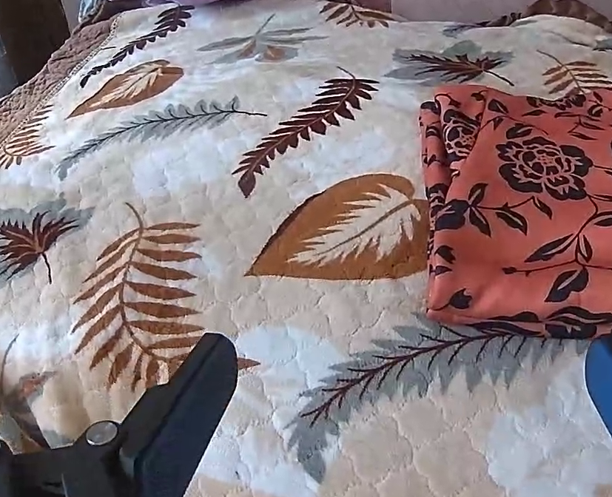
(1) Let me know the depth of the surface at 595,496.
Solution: 18.5 centimeters
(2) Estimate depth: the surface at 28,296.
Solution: 33.7 centimeters
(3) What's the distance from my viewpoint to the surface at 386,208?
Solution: 36.1 centimeters
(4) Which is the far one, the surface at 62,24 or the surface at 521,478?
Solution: the surface at 62,24
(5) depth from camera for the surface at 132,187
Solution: 41.2 centimeters
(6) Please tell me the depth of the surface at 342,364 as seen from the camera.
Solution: 27.1 centimeters
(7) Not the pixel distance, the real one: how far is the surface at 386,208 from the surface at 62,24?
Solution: 117.6 centimeters
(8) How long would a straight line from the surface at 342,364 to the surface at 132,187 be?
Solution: 26.7 centimeters
